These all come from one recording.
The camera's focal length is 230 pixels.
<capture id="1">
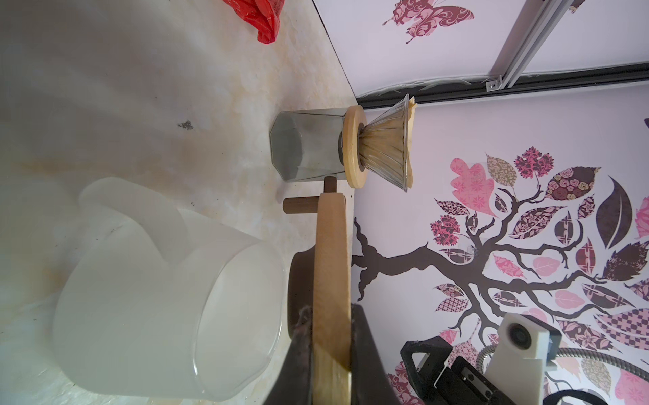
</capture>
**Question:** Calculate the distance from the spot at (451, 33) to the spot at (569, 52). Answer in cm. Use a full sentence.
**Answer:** The spot at (569, 52) lies at a distance from the spot at (451, 33) of about 29.3 cm.

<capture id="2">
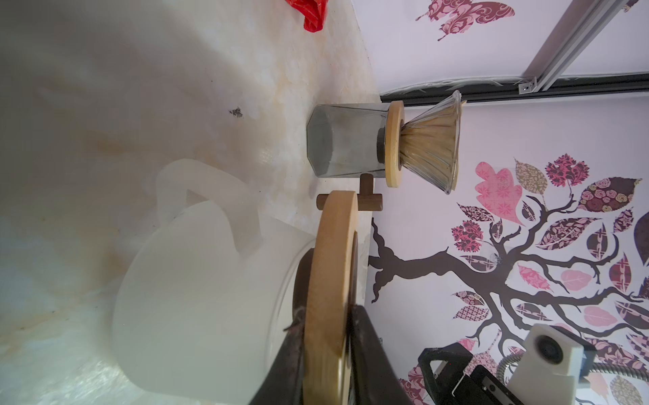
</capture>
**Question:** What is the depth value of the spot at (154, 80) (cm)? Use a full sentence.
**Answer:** The estimated depth of the spot at (154, 80) from the camera is 11.9 cm.

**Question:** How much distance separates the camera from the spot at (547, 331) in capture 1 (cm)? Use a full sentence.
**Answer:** The spot at (547, 331) in capture 1 appears at a camera distance of 22.0 cm.

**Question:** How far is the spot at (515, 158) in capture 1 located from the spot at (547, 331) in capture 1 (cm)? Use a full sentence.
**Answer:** As the crow flies, the spot at (515, 158) in capture 1 to the spot at (547, 331) in capture 1 is 56.7 cm.

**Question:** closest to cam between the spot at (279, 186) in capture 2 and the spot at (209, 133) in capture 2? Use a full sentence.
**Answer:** From the camera's viewpoint, the closer of the spot at (279, 186) in capture 2 and the spot at (209, 133) in capture 2 is the spot at (209, 133) in capture 2.

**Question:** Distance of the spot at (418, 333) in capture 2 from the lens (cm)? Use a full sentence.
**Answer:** The distance from the camera to the spot at (418, 333) in capture 2 is 67.3 cm.

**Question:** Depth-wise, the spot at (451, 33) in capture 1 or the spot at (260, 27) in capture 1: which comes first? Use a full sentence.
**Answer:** In the comparison between the spot at (451, 33) in capture 1 and the spot at (260, 27) in capture 1, the closer to the camera is the spot at (260, 27) in capture 1.

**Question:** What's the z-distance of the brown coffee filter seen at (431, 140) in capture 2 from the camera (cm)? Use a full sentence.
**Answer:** From the lens, the brown coffee filter seen at (431, 140) in capture 2 is about 23.7 cm away.

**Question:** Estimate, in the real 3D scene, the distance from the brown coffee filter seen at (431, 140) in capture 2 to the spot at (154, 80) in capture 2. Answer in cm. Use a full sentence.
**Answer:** The distance of the brown coffee filter seen at (431, 140) in capture 2 from the spot at (154, 80) in capture 2 is about 23.2 cm.

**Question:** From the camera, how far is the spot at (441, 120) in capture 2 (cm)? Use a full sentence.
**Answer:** The photo places the spot at (441, 120) in capture 2 at a depth of 23.3 cm.

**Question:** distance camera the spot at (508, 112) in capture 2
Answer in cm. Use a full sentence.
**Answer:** The camera sees the spot at (508, 112) in capture 2 at a depth of 65.3 cm.

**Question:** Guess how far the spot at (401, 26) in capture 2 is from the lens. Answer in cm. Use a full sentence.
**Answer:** The distance from the camera to the spot at (401, 26) in capture 2 is 51.4 cm.

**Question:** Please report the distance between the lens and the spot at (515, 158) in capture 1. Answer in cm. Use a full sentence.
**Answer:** The spot at (515, 158) in capture 1 has a depth from the camera of 63.8 cm.

